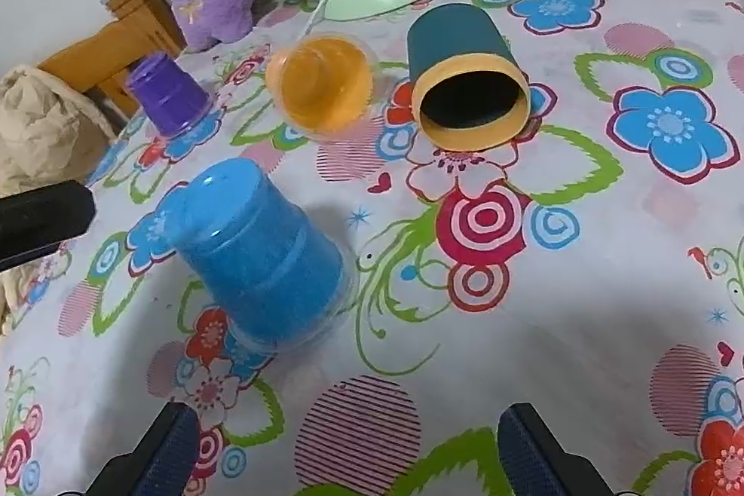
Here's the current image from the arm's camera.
- the blue cup seen at (277, 277) longest visible dimension: 9.5 cm
- camera-to-purple cup seen at (164, 90) distance: 40.7 cm
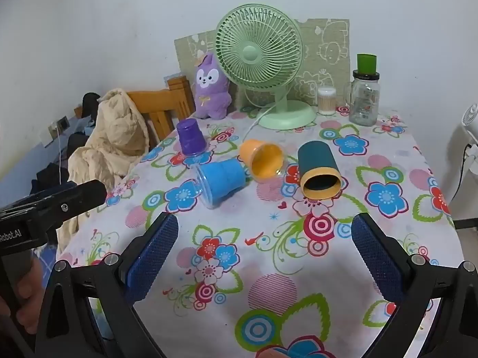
- camera-to-blue cup seen at (217, 179) distance: 33.1 cm
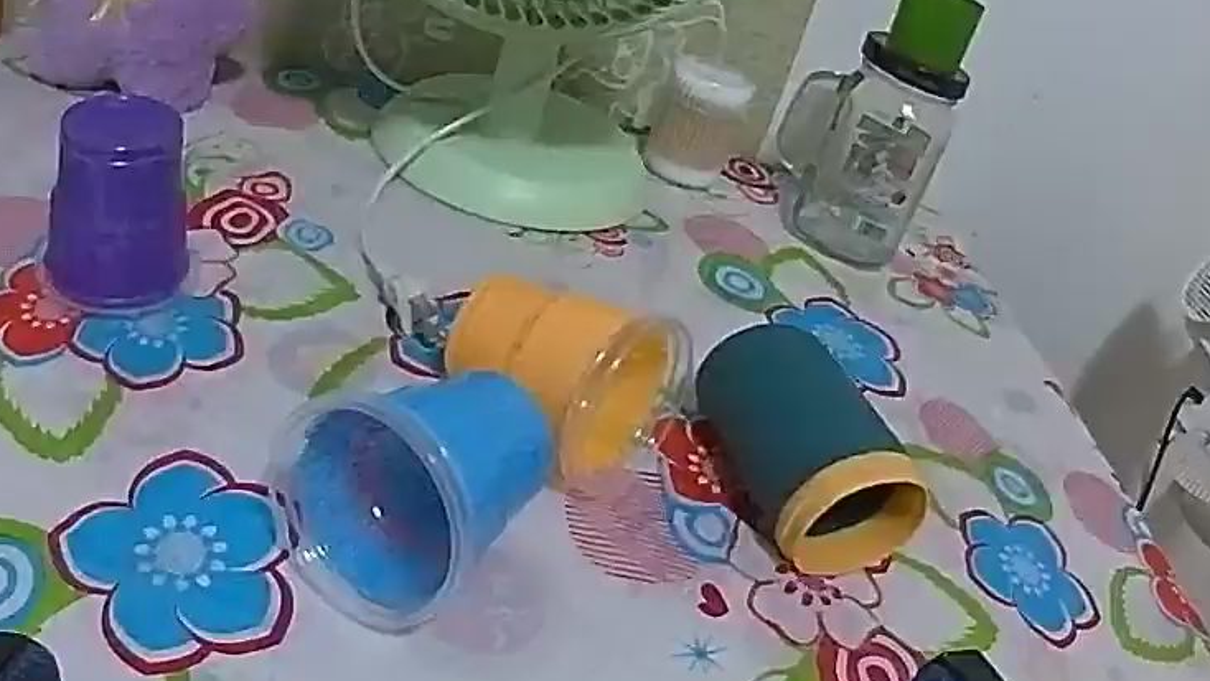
- camera-to-orange cup seen at (605, 371) distance: 36.8 cm
